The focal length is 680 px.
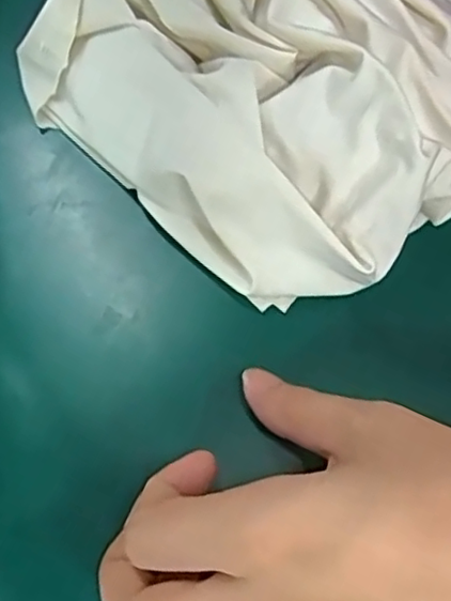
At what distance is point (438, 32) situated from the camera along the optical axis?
266 mm

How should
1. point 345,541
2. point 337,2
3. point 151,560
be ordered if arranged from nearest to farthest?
point 345,541
point 151,560
point 337,2

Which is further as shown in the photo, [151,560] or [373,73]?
[373,73]

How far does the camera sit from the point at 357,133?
0.789 ft

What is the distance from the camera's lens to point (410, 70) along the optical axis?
25.4 cm

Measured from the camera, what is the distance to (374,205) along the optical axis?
0.787 ft

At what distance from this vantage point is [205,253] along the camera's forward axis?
0.27 meters

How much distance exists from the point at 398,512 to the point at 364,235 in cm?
10.4

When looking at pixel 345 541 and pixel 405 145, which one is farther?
pixel 405 145

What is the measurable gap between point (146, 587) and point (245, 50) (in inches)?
7.64

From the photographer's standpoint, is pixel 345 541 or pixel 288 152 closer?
pixel 345 541

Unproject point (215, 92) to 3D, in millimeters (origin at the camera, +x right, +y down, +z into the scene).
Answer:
(-4, -79, 260)

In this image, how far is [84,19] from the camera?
0.28 meters

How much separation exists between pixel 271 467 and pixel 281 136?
12.3cm

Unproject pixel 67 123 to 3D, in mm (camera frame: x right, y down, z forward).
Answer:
(-67, -75, 290)

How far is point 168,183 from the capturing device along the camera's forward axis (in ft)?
0.86

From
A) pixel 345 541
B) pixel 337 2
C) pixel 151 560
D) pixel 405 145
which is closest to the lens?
pixel 345 541

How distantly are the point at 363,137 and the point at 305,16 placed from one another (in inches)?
2.52

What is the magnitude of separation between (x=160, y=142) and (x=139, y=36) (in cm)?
4.9

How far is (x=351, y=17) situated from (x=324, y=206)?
73 millimetres

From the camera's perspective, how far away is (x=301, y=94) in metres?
0.25

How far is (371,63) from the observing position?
0.23 meters

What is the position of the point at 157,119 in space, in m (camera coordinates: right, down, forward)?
(-0.027, -0.071, 0.268)
